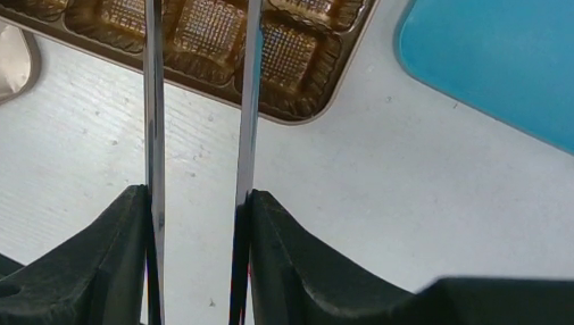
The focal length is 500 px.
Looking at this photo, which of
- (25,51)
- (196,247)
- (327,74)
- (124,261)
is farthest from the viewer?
(196,247)

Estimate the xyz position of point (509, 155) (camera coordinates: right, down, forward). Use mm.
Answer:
(128, -5, 311)

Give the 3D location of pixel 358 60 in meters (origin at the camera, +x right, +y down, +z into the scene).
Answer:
(0.039, -0.058, 0.285)

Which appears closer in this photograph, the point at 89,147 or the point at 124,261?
the point at 124,261

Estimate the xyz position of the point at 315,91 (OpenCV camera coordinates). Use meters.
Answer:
(0.013, -0.036, 0.254)

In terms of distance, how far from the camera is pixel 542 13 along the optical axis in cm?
28.5

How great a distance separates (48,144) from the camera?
0.283 m

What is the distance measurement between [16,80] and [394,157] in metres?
0.228

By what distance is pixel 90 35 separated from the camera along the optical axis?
0.226 metres

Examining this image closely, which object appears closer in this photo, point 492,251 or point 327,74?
point 327,74

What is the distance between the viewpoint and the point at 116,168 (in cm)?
29.2

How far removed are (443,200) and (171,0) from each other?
0.654 ft

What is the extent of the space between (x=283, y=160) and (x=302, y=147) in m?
0.014

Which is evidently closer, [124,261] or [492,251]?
[124,261]

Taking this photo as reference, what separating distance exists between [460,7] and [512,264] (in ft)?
0.535

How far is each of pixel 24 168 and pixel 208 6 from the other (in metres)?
0.153

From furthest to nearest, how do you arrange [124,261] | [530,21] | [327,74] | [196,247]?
[196,247] → [530,21] → [327,74] → [124,261]

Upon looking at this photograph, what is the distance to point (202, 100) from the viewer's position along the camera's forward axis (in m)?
0.283

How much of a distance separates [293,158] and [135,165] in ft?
0.314

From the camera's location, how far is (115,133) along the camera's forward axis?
0.285m

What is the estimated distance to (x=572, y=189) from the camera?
0.321 meters

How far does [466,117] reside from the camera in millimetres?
301

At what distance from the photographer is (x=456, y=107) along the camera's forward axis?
29.9 centimetres
